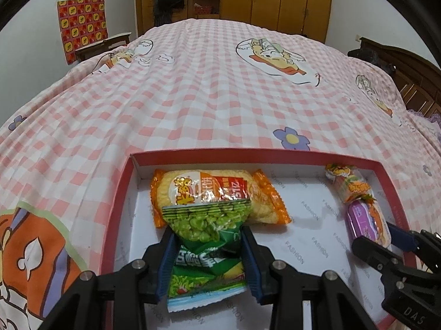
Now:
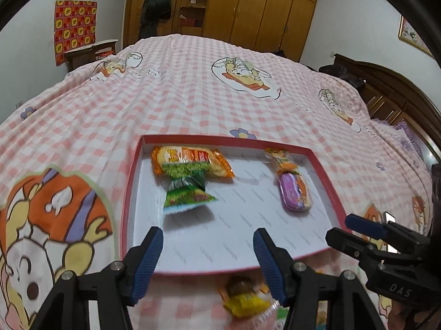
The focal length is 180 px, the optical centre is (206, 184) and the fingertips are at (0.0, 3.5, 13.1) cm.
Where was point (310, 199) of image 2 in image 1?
[387, 235]
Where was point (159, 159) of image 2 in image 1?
[160, 198]
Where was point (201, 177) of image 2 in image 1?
[237, 240]
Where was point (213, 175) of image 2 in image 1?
[256, 222]
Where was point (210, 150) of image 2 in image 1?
[249, 175]
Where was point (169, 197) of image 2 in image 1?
[177, 280]
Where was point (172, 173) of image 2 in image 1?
[181, 229]
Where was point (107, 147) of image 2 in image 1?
[90, 169]
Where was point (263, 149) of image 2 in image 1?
[324, 166]
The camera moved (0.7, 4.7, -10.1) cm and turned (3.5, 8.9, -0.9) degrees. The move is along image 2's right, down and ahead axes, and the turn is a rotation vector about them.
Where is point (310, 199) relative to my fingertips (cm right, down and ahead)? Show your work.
Match in image 1: (387, 235)
Lens distortion: too large to triangulate
Depth ≈ 22.4 cm
Right of the camera ≈ 14.7 cm
Down from the camera ≈ 2.2 cm
Offset = (right, down, depth) - fingertips = (14.7, 2.2, 22.4) - (0.0, 3.5, 13.1) = (14.7, -1.3, 9.3) cm
Between the fingers? no
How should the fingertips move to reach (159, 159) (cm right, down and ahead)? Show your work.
Match in image 1: (160, 198)
Lens distortion: small
With the camera's turn undone = (160, 198) rotated by (-3.5, -8.9, 0.9) degrees = (128, 209)
Disparity in y = 209 - 159 = 50 px
Pixels from centre = 209 - 184 = 25 px
Depth = (focal length · move down - pixels from centre · move ahead) / disparity = (180 · 4.7 - 25 · (-10.1)) / 50 = (846 - (-252.5)) / 50 = 1098.5 / 50 = 22.0 cm
Right of the camera ≈ -5.9 cm
Down from the camera ≈ -3.1 cm
Offset = (right, down, depth) - fingertips = (-5.9, -3.1, 22.0) - (0.0, 3.5, 13.1) = (-5.9, -6.6, 8.9) cm
Between the fingers? no
